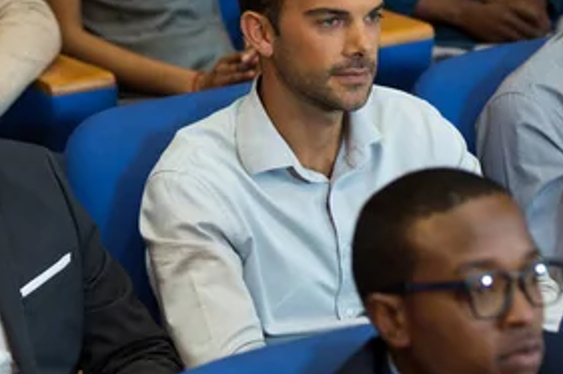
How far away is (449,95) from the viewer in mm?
3947

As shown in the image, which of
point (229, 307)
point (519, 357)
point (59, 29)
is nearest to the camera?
point (519, 357)

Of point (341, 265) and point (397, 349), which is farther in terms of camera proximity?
point (341, 265)

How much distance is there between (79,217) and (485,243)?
3.29 feet

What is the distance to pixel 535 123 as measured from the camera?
12.5 ft

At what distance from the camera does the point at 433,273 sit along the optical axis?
2505mm

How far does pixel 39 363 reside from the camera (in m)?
3.33

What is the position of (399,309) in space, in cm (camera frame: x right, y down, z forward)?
(11, 11, 254)

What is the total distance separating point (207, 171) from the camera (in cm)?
350

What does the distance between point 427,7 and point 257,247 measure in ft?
6.13

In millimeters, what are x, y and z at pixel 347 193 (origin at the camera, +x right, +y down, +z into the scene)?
(84, 8, 3626)

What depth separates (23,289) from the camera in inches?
131

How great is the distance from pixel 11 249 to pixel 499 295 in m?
0.98

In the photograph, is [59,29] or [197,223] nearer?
[197,223]

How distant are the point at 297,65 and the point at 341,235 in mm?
223

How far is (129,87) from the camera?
16.1 ft

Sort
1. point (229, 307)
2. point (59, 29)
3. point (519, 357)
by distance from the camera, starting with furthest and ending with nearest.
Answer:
1. point (59, 29)
2. point (229, 307)
3. point (519, 357)

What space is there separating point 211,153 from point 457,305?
1.08 metres

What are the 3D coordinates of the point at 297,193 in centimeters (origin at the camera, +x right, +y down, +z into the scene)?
(2, 1, 359)

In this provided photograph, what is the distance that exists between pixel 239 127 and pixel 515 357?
3.79ft

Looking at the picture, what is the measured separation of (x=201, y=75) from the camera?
4.50 m

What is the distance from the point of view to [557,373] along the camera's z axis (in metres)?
2.66

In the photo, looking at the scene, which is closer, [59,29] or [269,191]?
[269,191]
